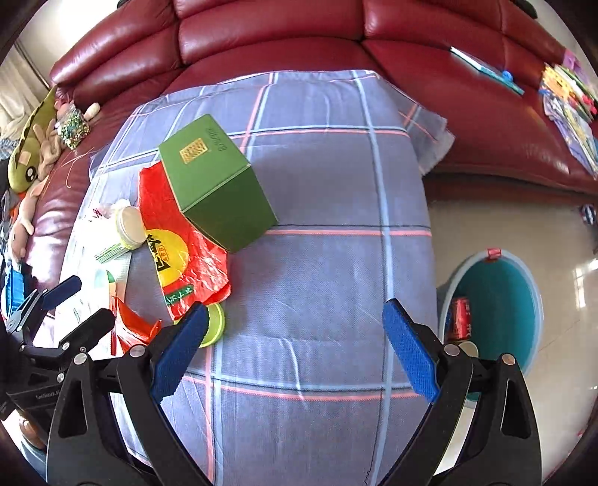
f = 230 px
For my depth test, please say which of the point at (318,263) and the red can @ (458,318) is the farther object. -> That's the red can @ (458,318).
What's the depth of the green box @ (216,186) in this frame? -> Looks like 5.9 inches.
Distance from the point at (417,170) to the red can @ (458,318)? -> My estimate is 12.8 inches.
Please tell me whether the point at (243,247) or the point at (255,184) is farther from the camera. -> The point at (243,247) is the more distant one.
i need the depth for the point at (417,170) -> Estimated at 9.7 inches.
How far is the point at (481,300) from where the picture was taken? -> Maybe 13.7 inches.
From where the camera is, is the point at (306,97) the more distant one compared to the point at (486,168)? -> No.
